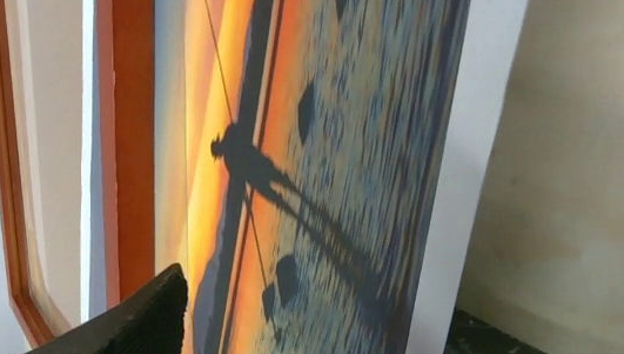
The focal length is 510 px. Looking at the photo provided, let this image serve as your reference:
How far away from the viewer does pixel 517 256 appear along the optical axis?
0.122 m

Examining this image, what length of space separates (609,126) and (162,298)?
0.100 metres

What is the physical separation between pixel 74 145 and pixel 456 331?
0.320 metres

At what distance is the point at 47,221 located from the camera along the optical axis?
0.429 metres

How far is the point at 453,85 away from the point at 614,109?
32 mm

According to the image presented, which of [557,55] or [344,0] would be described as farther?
[344,0]

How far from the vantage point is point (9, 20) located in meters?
0.443

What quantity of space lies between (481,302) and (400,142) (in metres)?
0.046

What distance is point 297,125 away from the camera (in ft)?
0.528

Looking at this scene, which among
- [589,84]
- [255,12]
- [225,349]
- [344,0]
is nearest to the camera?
[589,84]

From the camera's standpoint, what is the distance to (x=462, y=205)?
0.119 metres

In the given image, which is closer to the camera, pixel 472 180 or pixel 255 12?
pixel 472 180

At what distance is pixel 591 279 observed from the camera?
11.0cm

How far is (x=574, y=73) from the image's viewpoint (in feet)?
0.357

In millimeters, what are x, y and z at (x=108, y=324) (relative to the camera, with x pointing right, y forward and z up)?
(-39, 95, -28)

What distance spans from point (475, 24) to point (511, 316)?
0.069m

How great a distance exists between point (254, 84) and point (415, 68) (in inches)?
2.84

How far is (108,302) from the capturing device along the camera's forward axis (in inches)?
10.66

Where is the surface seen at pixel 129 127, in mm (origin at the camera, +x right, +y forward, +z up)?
(-88, 241, 24)

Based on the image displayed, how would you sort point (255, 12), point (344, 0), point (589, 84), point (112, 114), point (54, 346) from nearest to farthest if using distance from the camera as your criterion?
point (54, 346)
point (589, 84)
point (344, 0)
point (255, 12)
point (112, 114)

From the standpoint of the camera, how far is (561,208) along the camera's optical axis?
0.113m

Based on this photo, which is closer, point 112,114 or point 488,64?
point 488,64

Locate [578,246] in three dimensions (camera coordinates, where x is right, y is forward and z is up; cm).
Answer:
(5.8, 11.1, -1.5)
